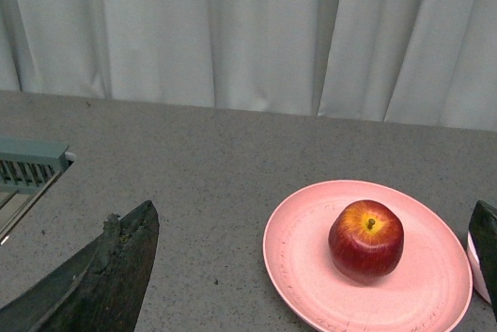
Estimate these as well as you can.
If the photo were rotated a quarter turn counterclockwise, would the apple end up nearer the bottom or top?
top
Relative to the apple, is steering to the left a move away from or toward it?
away from
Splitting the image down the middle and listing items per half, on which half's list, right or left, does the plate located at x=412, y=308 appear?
right
